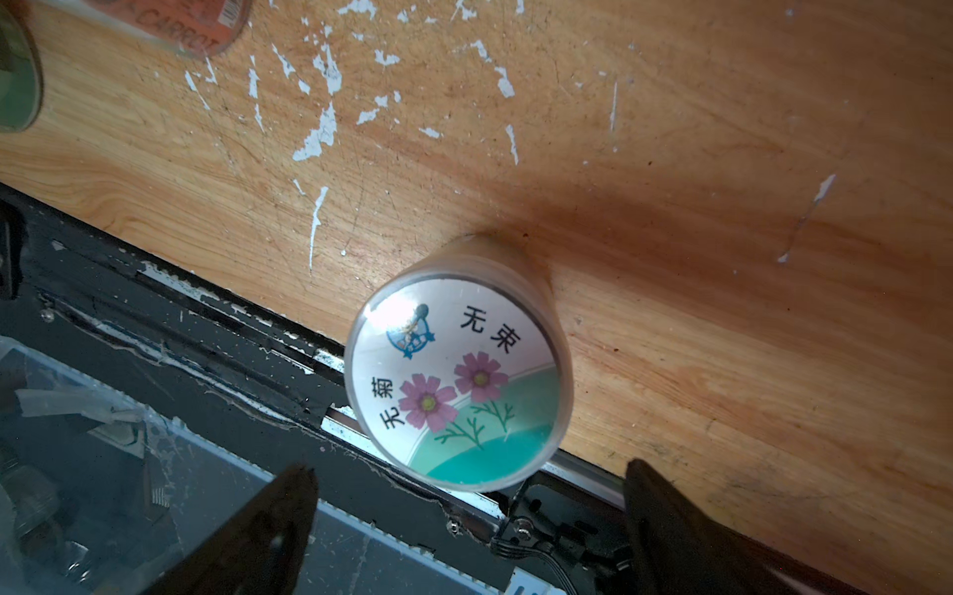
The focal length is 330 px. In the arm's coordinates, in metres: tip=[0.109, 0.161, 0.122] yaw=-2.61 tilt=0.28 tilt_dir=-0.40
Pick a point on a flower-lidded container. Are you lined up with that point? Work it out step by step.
Flower-lidded container: at (458, 380)
Where the gripper would land: (481, 422)
Gap right in the picture ≈ -0.008 m
Gap up in the picture ≈ 0.015 m
Picture right, in the arm's axes = (cos(yaw), sin(yaw)) = (cos(-2.61), sin(-2.61)) = (-0.862, -0.507)
Picture up, in the arm's axes = (-sin(yaw), cos(yaw)) = (0.507, -0.862)
Move = gap right * picture right + gap up * picture up = -0.008 * (-0.862, -0.507) + 0.015 * (0.507, -0.862) = (0.015, -0.009) m
Goal = tip + move = (0.109, 0.161) + (0.015, -0.009) = (0.124, 0.152) m
Distance to move = sqrt(0.015^2 + (-0.009)^2) = 0.017 m
Lined up (within 0.02 m)? 0.017 < 0.02, so yes
